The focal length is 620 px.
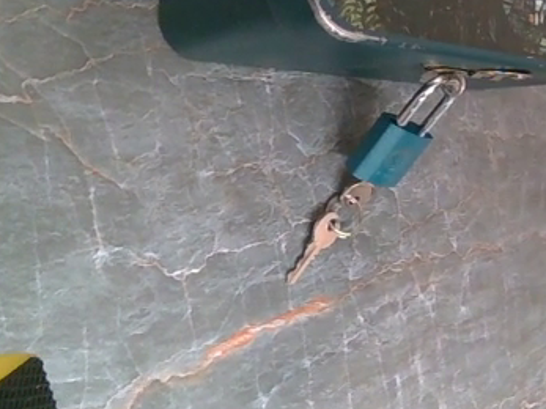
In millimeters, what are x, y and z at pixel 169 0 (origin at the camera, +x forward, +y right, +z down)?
(180, -30, -59)

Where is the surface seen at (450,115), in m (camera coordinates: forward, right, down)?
(0.266, 0.079, -0.039)

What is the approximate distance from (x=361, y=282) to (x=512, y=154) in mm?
114

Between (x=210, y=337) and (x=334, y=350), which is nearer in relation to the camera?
(x=210, y=337)

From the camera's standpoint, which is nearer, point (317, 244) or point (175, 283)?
point (175, 283)

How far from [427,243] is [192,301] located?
11.2cm

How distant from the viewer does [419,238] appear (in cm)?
26.0

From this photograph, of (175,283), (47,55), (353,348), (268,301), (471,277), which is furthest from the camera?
(471,277)

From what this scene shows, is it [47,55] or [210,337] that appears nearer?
[47,55]

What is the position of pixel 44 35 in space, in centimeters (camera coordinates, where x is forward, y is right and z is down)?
(16.9, -6.0, -4.5)

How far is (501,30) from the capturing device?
0.536 ft

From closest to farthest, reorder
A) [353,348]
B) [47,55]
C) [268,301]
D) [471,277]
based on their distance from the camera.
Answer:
[47,55] → [268,301] → [353,348] → [471,277]

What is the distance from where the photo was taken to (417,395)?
26.7 centimetres

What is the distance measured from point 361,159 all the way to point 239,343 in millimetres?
75

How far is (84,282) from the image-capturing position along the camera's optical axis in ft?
0.595

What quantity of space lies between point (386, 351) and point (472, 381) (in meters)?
0.064

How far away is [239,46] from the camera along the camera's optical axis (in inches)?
6.47

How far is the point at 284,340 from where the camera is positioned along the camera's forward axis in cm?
22.3

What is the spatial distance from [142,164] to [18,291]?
4.7 centimetres

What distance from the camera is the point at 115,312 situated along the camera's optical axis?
187mm

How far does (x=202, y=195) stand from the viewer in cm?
20.0

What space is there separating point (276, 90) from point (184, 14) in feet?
0.162

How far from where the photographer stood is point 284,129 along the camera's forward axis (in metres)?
0.216
